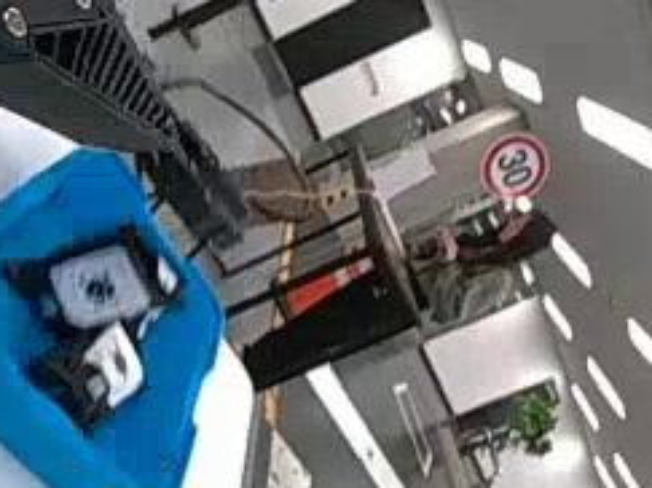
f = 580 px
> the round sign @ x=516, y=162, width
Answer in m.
Close to 0.442m.
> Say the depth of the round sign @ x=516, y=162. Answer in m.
I'd estimate 3.879m.
